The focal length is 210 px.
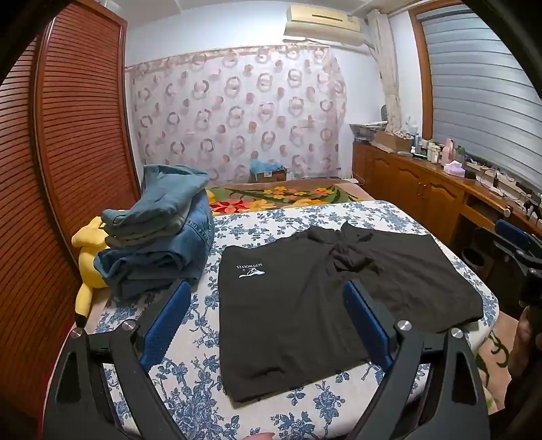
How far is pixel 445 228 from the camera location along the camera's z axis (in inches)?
40.96

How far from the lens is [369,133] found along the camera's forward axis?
5.923 ft

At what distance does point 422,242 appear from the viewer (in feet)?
1.169

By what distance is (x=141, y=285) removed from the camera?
0.897ft

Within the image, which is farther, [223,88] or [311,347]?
[223,88]

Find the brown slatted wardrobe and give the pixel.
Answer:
(67, 135)

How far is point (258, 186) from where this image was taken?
4.967 feet

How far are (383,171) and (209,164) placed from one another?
1.701 meters

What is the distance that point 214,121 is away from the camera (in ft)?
6.008

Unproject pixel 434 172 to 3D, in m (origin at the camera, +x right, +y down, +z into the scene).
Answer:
(1.165, -0.395, 1.075)

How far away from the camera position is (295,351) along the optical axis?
0.206m

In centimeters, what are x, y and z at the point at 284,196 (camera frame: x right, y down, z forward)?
(11.2, -20.3, 132.1)

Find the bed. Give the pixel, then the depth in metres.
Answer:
(271, 220), 0.481 metres

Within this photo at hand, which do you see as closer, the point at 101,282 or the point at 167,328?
the point at 167,328

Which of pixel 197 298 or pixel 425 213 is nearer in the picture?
pixel 197 298

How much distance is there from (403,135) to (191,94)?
81.82 inches

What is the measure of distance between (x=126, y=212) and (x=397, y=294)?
1.359 ft

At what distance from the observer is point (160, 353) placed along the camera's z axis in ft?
0.224

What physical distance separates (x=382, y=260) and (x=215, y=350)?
0.300 meters
